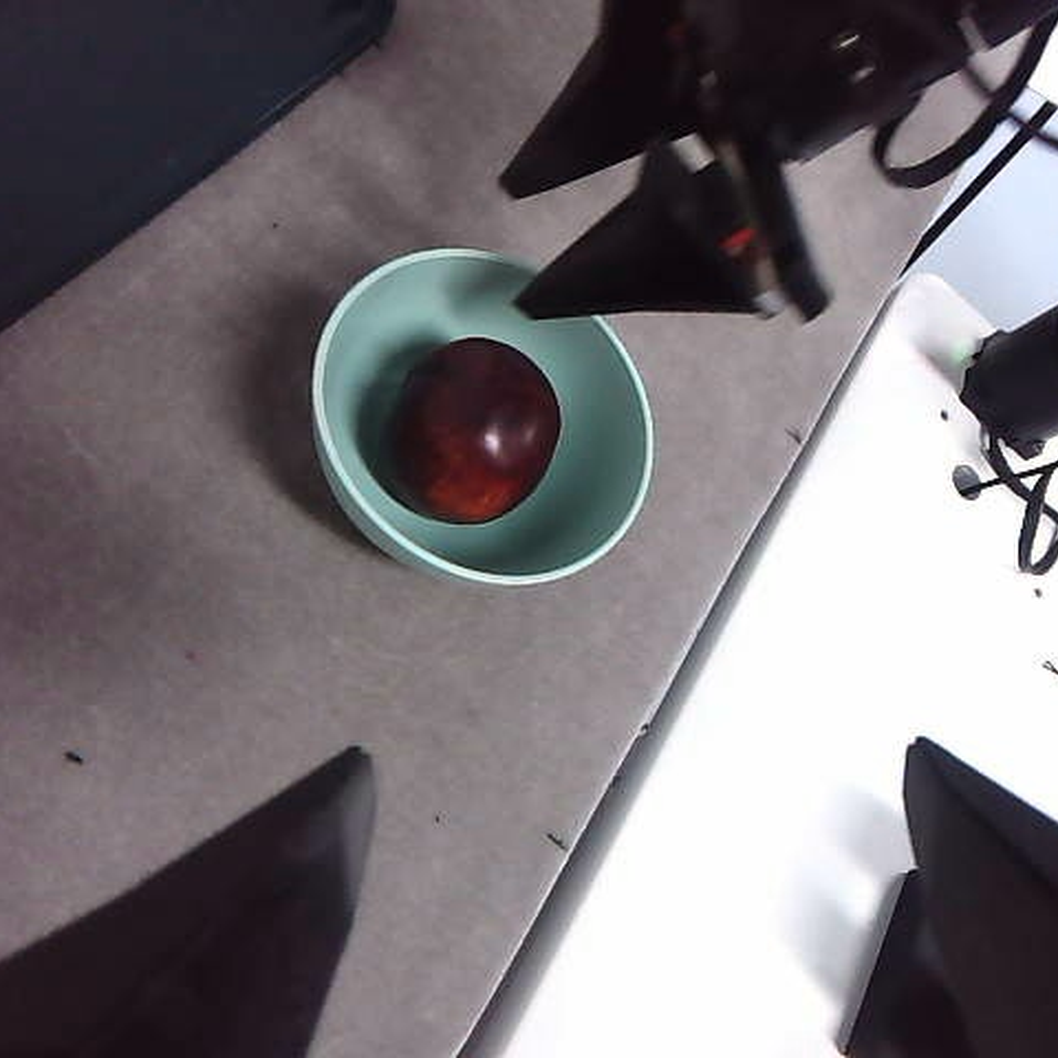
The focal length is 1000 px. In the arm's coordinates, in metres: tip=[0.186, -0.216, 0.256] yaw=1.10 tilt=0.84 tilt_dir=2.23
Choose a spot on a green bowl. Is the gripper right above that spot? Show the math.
Green bowl: pixel (428, 298)
Spot straight below the gripper: (327, 875)
Offset right in the image ~ 0.007 m
Offset up in the image ~ 0.194 m
Image right, in the arm's axes = (cos(yaw), sin(yaw)) = (cos(1.10), sin(1.10)) = (0.454, 0.891)
Image up, in the arm's axes = (-sin(yaw), cos(yaw)) = (-0.891, 0.454)
Move = offset right * image right + offset up * image up = 0.007 * (0.454, 0.891) + 0.194 * (-0.891, 0.454) = (-0.170, 0.094) m
Goal = tip + move = (0.186, -0.216) + (-0.170, 0.094) = (0.016, -0.122) m
Length of the move = sqrt((-0.170)**2 + 0.094**2) = 0.194 m
Lined up (within 0.02 m)? 0.194 >= 0.02, so no
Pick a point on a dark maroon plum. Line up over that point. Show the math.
Dark maroon plum: pixel (477, 417)
Spot straight below the gripper: (327, 875)
Offset right in the image ~ 0.022 m
Offset up in the image ~ 0.141 m
Image right, in the arm's axes = (cos(yaw), sin(yaw)) = (cos(1.10), sin(1.10)) = (0.454, 0.891)
Image up, in the arm's axes = (-sin(yaw), cos(yaw)) = (-0.891, 0.454)
Move = offset right * image right + offset up * image up = 0.022 * (0.454, 0.891) + 0.141 * (-0.891, 0.454) = (-0.116, 0.084) m
Goal = tip + move = (0.186, -0.216) + (-0.116, 0.084) = (0.070, -0.132) m
Length of the move = sqrt((-0.116)**2 + 0.084**2) = 0.143 m
Lined up before the move (within 0.02 m)? 0.143 >= 0.02, so no
